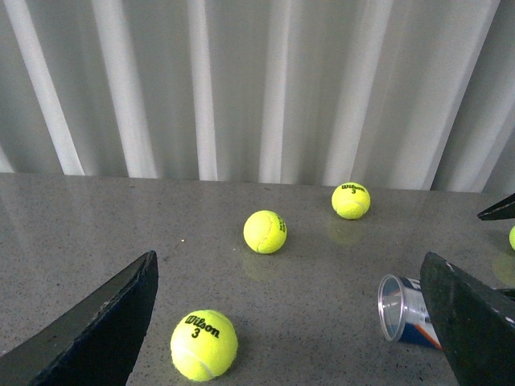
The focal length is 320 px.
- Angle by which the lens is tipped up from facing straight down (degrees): 60
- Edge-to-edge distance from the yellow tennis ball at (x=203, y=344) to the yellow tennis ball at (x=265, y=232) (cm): 15.5
